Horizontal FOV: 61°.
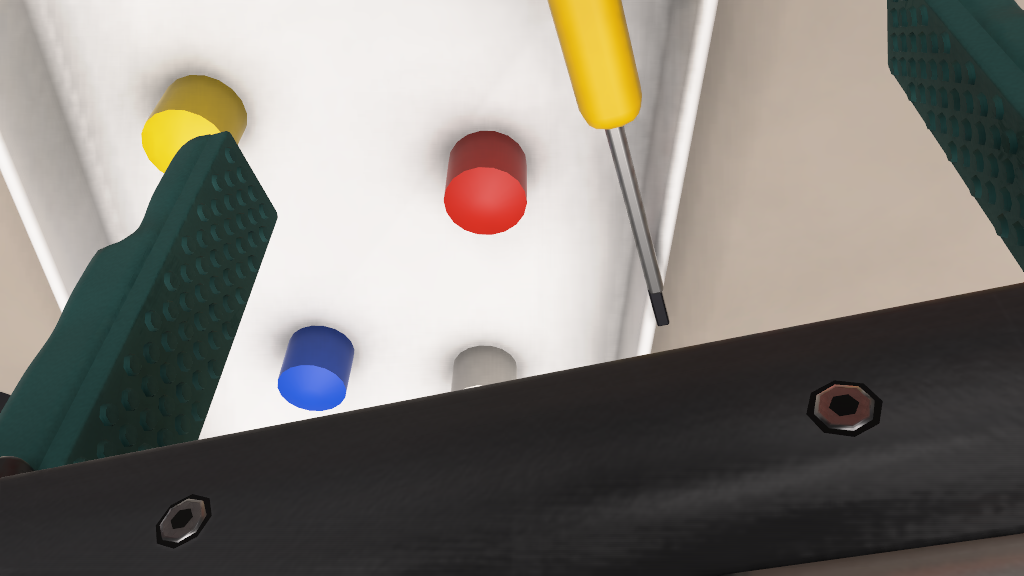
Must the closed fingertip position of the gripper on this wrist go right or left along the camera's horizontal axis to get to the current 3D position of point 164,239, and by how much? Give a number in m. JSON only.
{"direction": "left", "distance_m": 0.058}

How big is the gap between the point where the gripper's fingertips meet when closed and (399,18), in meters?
0.182

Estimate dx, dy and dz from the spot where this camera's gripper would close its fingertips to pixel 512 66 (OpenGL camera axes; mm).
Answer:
(-6, 50, -175)

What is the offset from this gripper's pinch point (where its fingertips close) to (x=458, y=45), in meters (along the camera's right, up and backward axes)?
(-0.026, 0.057, -0.170)

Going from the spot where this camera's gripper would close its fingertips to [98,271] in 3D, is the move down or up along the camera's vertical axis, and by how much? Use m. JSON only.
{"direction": "down", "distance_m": 0.030}

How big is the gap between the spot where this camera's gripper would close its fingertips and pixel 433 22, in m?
0.179

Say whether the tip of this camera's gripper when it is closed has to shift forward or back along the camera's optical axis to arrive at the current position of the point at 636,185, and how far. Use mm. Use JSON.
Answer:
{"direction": "forward", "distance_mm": 145}

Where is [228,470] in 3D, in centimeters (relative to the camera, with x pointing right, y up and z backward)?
(-2.3, -1.5, -7.1)

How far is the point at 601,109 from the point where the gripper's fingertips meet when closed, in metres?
0.118

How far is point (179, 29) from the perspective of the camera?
0.317 m

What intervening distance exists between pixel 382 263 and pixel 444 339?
5.4 cm

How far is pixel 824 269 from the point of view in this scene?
0.393 meters

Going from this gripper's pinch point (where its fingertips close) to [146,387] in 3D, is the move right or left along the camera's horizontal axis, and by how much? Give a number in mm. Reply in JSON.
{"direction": "left", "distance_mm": 55}

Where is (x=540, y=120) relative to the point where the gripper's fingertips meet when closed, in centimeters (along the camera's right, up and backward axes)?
(0.5, 3.3, -19.0)

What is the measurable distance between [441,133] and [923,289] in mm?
233

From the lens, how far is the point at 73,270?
1.138ft

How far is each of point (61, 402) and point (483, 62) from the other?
0.796 feet

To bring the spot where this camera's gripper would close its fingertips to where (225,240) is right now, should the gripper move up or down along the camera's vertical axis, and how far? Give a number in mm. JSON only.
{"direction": "down", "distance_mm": 25}

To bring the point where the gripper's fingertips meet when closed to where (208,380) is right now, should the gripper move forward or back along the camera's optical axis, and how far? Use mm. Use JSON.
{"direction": "back", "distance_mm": 18}

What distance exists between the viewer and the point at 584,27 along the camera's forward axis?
244 mm
